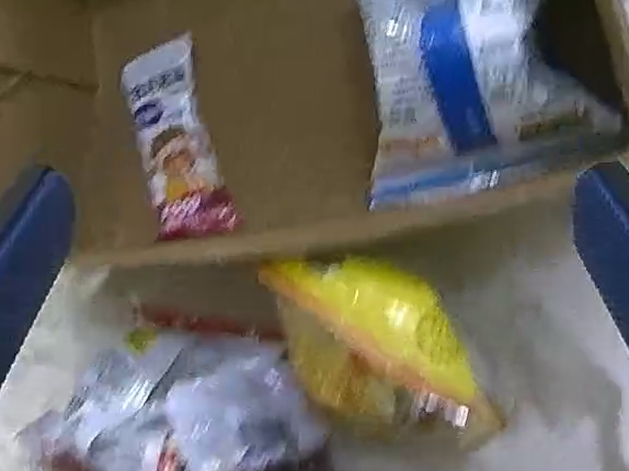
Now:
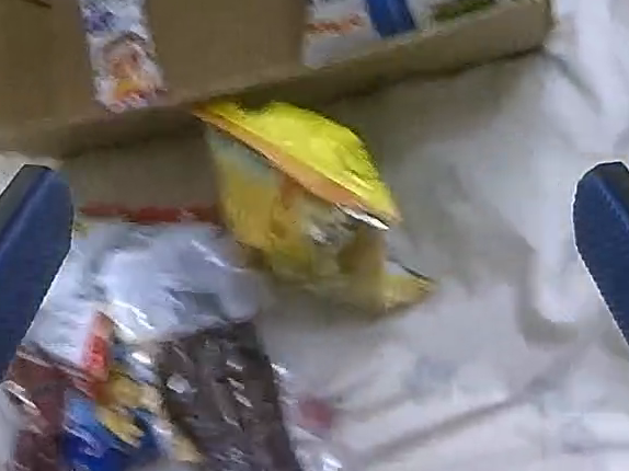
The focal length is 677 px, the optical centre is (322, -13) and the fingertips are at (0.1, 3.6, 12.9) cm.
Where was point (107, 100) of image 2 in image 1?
[159, 201]
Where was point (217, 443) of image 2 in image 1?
out of view
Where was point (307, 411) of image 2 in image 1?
out of view
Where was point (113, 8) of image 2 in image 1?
[161, 97]
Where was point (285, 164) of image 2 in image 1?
[357, 342]
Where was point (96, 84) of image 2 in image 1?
[147, 183]
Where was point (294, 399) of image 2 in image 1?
out of view
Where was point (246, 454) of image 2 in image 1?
out of view
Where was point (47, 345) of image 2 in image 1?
out of view
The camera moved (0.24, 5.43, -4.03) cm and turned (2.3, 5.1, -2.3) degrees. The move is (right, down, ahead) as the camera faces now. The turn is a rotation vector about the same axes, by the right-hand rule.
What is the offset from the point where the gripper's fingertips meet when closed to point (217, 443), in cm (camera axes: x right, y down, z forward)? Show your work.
In image 1: out of view, so can't triangulate
Depth by eye ≈ 21.1 cm
Right of the camera ≈ -4.0 cm
Down from the camera ≈ 17.2 cm
Offset = (right, down, depth) − fingertips = (-4.0, 17.2, 21.1) − (0.1, 3.6, 12.9) = (-4.1, 13.6, 8.2) cm
If I closed now, would that point be between the fingertips? no
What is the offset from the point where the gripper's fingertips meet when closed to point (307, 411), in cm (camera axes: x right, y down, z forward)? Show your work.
In image 1: out of view, so can't triangulate
Depth by eye ≈ 23.5 cm
Right of the camera ≈ -0.6 cm
Down from the camera ≈ 17.2 cm
Offset = (right, down, depth) − fingertips = (-0.6, 17.2, 23.5) − (0.1, 3.6, 12.9) = (-0.7, 13.6, 10.6) cm
If I closed now, would that point be between the fingertips? no
